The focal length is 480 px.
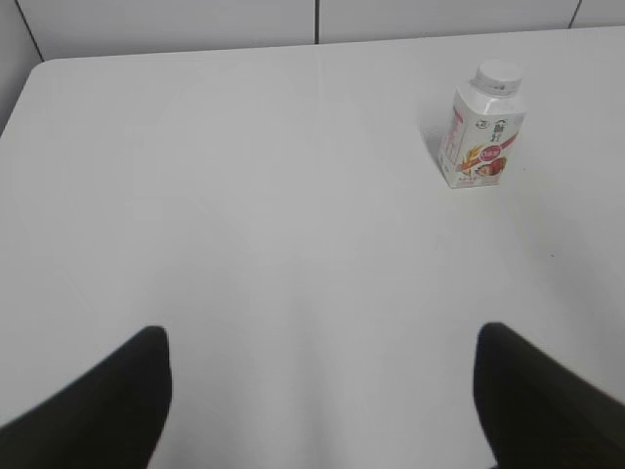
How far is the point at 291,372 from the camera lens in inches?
14.22

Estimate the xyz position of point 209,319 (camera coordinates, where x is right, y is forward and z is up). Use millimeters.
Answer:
(-85, 395, -83)

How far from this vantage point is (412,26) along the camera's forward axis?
688 mm

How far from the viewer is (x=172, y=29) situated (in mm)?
682

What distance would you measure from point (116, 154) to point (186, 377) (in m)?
0.291

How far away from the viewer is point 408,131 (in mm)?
542

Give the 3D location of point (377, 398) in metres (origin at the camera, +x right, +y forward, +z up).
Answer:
(0.046, 0.345, -0.128)

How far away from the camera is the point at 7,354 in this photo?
0.383 metres

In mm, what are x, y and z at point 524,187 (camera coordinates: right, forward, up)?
(208, 475, 31)

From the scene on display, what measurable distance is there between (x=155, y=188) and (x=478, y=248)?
0.325 meters

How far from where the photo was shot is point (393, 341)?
37.3 centimetres

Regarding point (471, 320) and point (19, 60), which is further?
point (19, 60)

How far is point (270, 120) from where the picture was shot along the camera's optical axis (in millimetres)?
571

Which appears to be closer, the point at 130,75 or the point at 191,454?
the point at 191,454

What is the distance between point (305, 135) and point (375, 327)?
10.00 inches

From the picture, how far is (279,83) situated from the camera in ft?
2.048

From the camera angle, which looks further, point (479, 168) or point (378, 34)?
point (378, 34)

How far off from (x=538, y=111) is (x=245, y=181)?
1.119 feet

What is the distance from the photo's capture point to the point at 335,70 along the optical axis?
25.02 inches

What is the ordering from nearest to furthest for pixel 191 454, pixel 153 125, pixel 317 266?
pixel 191 454
pixel 317 266
pixel 153 125

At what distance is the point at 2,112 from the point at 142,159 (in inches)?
8.85

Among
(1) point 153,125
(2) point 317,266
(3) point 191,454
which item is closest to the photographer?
(3) point 191,454

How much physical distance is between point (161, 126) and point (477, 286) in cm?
39.8
